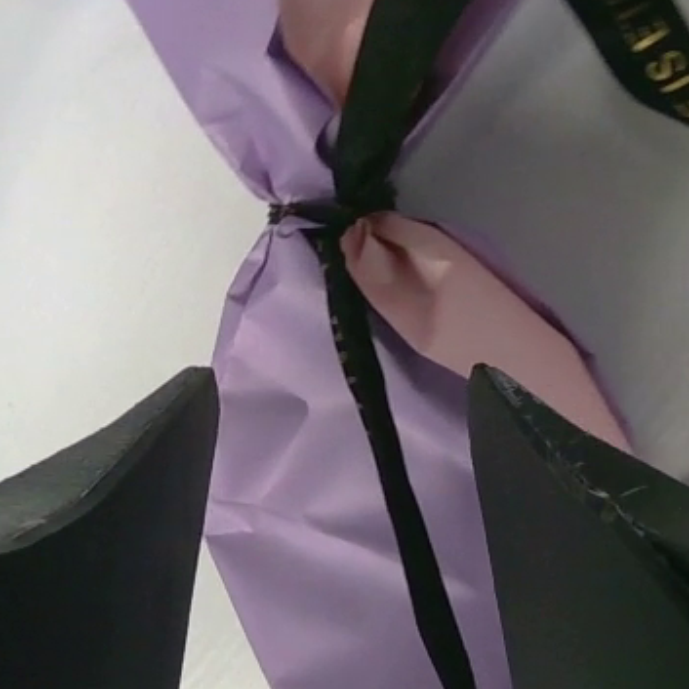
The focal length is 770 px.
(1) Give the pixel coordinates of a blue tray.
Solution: blue tray not found
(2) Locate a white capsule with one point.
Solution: not in frame
